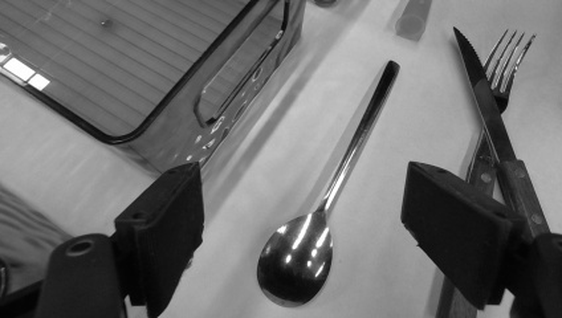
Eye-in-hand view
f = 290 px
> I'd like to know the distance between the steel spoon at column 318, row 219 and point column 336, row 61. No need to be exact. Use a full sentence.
The steel spoon at column 318, row 219 and point column 336, row 61 are 0.12 m apart.
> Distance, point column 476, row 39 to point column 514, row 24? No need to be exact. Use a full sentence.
A straight line from point column 476, row 39 to point column 514, row 24 would be 0.04 m long.
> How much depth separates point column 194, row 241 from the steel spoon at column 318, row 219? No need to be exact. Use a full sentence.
The difference in camera distance, the steel spoon at column 318, row 219 minus point column 194, row 241, is 0.09 m.
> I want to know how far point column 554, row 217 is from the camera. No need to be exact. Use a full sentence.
Relative to the camera, point column 554, row 217 sits at a depth of 0.18 m.
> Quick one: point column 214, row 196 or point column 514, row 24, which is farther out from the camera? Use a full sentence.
Looking at point column 514, row 24 and point column 214, row 196, the one further back is point column 514, row 24.
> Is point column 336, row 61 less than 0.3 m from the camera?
yes
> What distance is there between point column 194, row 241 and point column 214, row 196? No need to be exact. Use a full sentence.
Measured point to point, point column 194, row 241 and point column 214, row 196 are 0.09 m apart.
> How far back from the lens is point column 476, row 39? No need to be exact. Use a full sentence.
Looking through the camera, point column 476, row 39 is about 0.22 m away.
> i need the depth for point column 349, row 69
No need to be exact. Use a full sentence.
The photo places point column 349, row 69 at a depth of 0.21 m.
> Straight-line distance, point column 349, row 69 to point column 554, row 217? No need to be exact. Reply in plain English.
Straight-line distance, point column 349, row 69 to point column 554, row 217: 0.16 m.
